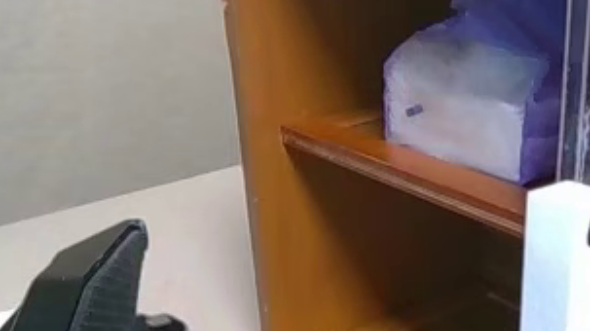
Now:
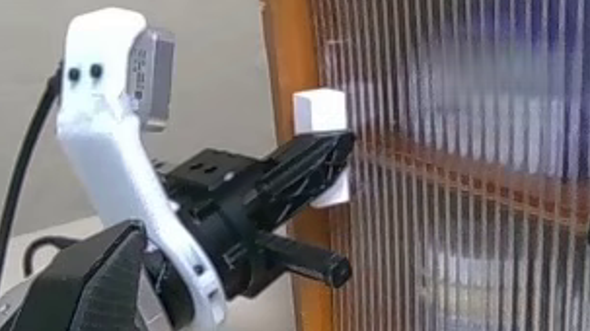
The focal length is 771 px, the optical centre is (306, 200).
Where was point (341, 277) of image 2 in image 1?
moved
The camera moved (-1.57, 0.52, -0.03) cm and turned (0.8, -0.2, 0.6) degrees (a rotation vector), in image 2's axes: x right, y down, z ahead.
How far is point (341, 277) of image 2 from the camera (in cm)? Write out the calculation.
Same point in image 1: it moved, so can't triangulate
Depth ~ 31.9 cm
